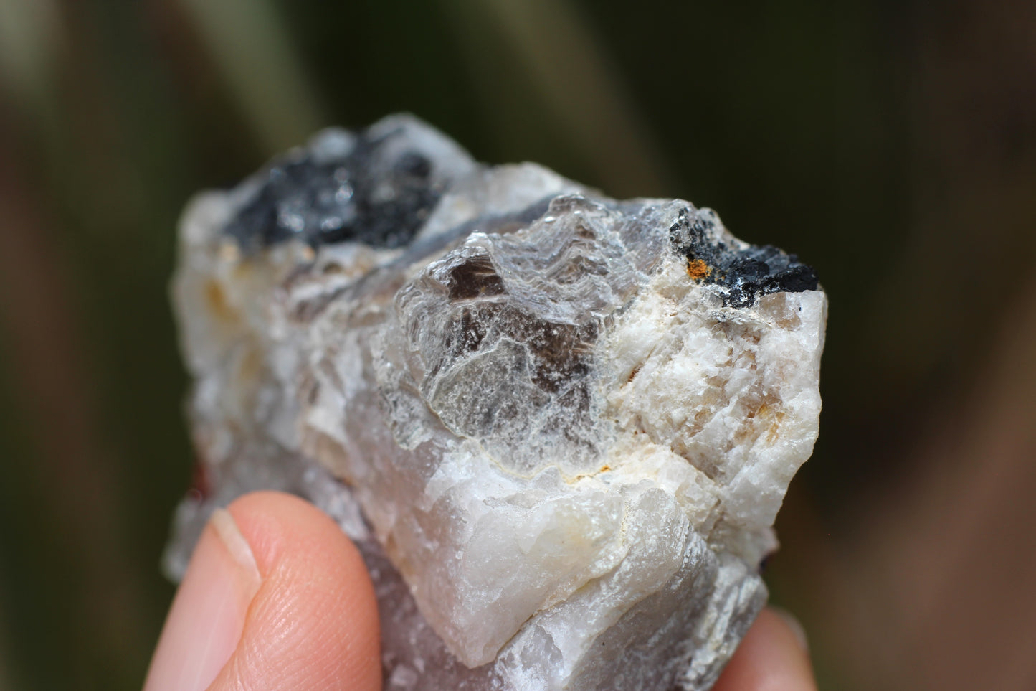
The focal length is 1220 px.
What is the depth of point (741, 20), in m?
0.128
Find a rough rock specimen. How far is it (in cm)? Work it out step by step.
Location: (505, 402)
Edge pixels: (184, 230), (770, 547)
Size in the image = sqrt((770 - 184)^2 + (547 - 230)^2) = 666 px
Actual size ≈ 4.5 cm
Distance from the camera = focal length * actual size / size in the image = 1220 * 4.5 / 666 = 8.2 cm
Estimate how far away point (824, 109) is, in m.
0.126
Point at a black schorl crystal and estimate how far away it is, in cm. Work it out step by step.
Location: (339, 199)
Edge pixels: (227, 224), (436, 185)
Size in the image = sqrt((436 - 227)^2 + (224 - 185)^2) = 213 px
Actual size ≈ 1.9 cm
Distance from the camera = focal length * actual size / size in the image = 1220 * 1.9 / 213 = 10.9 cm
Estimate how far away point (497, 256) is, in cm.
8.2
